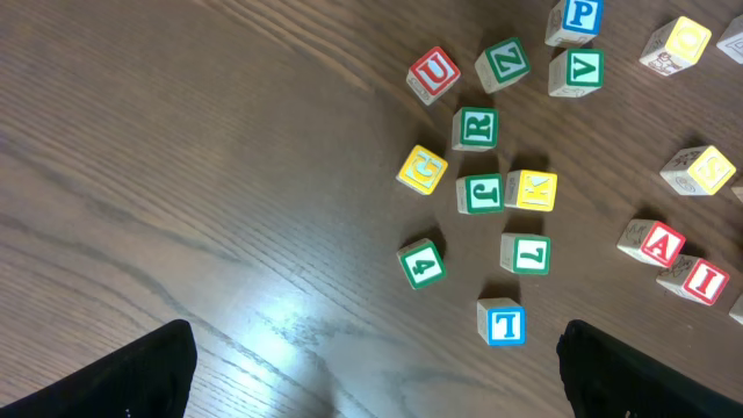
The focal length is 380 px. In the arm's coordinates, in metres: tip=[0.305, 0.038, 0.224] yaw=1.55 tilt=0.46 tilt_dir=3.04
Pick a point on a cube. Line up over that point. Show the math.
Cube: pixel (424, 167)
Where the gripper would land: (362, 247)
Offset right in the image ≈ 0.049 m
Offset up in the image ≈ 0.067 m
Image right, in the arm's axes = (cos(yaw), sin(yaw)) = (cos(1.55), sin(1.55)) = (0.021, 1.000)
Image up, in the arm's axes = (-sin(yaw), cos(yaw)) = (-1.000, 0.021)
Move = offset right × image right + offset up × image up = 0.049 × (0.021, 1.000) + 0.067 × (-1.000, 0.021) = (-0.066, 0.050) m
Goal = tip + move = (0.305, 0.038) + (-0.066, 0.050) = (0.239, 0.088) m
Length of the move = √((-0.066)² + 0.050²) = 0.083 m
Lined up before moving (within 0.02 m)? 0.083 ≥ 0.02, so no
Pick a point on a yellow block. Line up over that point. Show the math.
Yellow block: pixel (690, 36)
Where the gripper would land: (362, 247)
Offset right in the image ≈ 0.260 m
Offset up in the image ≈ 0.173 m
Image right, in the arm's axes = (cos(yaw), sin(yaw)) = (cos(1.55), sin(1.55)) = (0.021, 1.000)
Image up, in the arm's axes = (-sin(yaw), cos(yaw)) = (-1.000, 0.021)
Move = offset right × image right + offset up × image up = 0.260 × (0.021, 1.000) + 0.173 × (-1.000, 0.021) = (-0.168, 0.264) m
Goal = tip + move = (0.305, 0.038) + (-0.168, 0.264) = (0.137, 0.302) m
Length of the move = √((-0.168)² + 0.264²) = 0.313 m
Lined up before moving (within 0.02 m)? 0.313 ≥ 0.02, so no
